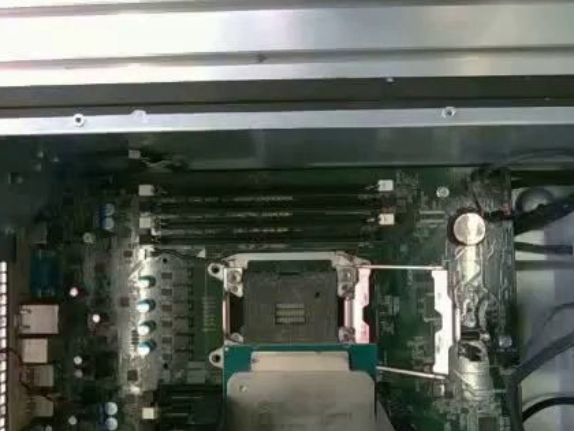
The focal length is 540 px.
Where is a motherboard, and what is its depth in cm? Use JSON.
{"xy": [166, 266], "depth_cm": 34.6}
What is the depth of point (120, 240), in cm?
34.9
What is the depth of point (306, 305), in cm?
33.9
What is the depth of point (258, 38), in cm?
38.1
